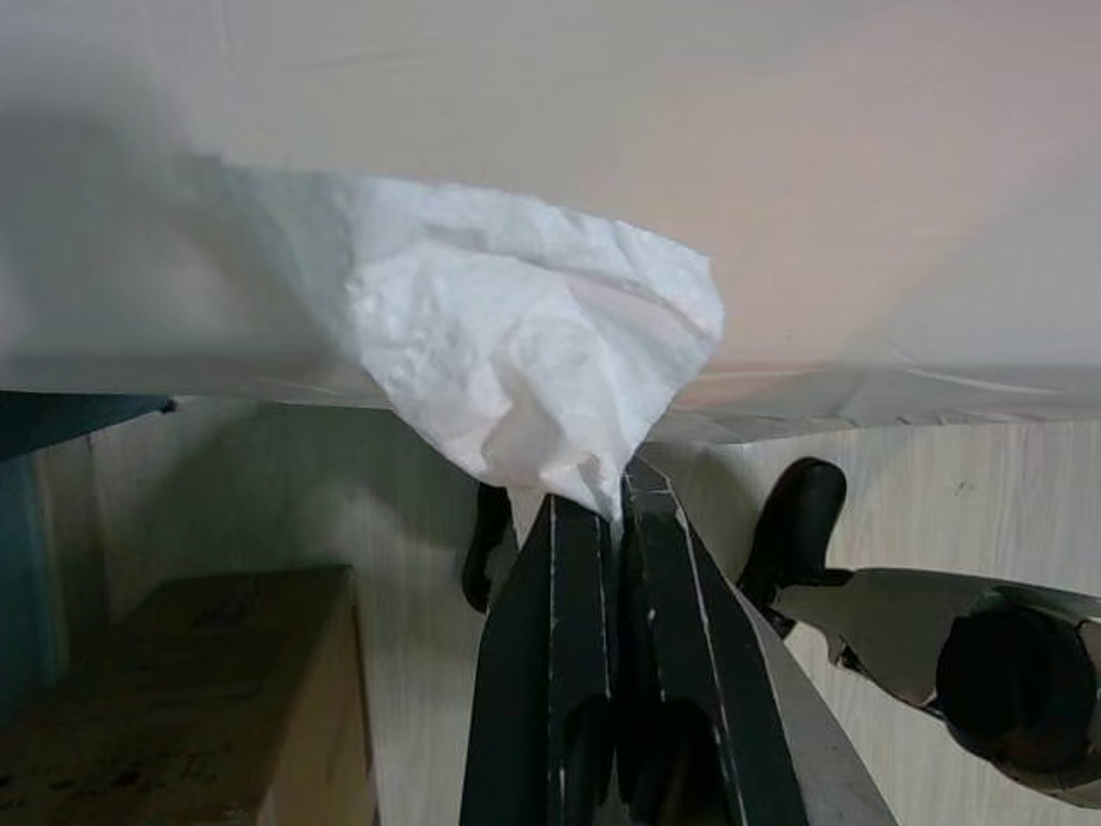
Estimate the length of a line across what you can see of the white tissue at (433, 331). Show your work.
True span ≈ 2.9 cm
Edge pixels: (408, 421), (475, 188)
Span in the image = √((475 - 408)² + (421 - 188)²) = 242 px
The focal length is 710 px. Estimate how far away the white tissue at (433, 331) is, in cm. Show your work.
Distance from the camera = focal length · true span / span in the image = 710 · 2.9 / 242 = 8.5 cm
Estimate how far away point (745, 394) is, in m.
0.27
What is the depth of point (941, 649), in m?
0.37
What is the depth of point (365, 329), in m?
0.08
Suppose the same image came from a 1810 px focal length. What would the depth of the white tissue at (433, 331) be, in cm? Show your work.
Distance from the camera = focal length · true span / span in the image = 1810 · 2.9 / 242 = 21.7 cm
